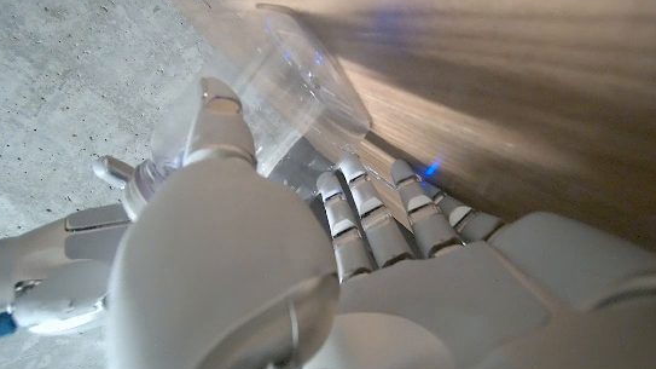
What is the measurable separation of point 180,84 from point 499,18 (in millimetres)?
1099

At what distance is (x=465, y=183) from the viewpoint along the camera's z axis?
12.8 cm

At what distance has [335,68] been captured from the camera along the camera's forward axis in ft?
0.435

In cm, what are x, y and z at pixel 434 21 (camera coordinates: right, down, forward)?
(2.9, -4.1, 7.4)

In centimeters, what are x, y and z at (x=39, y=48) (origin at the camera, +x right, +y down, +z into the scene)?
(-76.2, -32.7, 79.8)

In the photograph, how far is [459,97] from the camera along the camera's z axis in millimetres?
88

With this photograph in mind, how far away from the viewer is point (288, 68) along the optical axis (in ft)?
0.451

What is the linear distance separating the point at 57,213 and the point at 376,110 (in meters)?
1.139

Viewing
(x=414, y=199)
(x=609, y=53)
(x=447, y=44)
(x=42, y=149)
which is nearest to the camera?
(x=609, y=53)

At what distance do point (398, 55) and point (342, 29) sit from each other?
0.031 metres

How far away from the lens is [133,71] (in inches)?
35.64

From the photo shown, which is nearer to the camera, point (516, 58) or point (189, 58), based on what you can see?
point (516, 58)

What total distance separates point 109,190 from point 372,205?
1.101 m

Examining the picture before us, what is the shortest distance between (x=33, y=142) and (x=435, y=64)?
114.3 centimetres

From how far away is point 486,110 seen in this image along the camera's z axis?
0.082m

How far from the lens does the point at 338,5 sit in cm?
10.6

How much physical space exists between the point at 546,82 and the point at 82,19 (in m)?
1.123

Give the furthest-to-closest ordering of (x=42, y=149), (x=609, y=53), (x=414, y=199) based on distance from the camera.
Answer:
(x=42, y=149) > (x=414, y=199) > (x=609, y=53)

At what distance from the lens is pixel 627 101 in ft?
0.158

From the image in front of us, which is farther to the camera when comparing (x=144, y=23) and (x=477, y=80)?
(x=144, y=23)

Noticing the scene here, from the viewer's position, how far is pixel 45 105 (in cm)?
82.9

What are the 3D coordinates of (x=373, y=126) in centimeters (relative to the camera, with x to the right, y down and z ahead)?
(2.9, -3.2, 16.4)

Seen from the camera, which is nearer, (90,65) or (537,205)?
(537,205)
